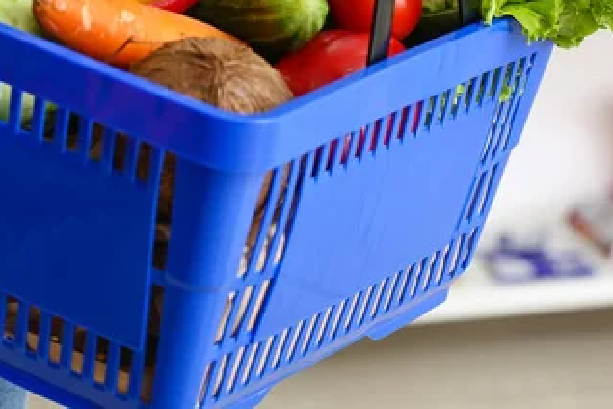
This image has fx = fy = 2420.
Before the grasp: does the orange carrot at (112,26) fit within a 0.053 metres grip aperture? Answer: Yes
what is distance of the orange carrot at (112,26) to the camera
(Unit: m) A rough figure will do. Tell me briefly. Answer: The orange carrot at (112,26) sits about 1.6 metres away.
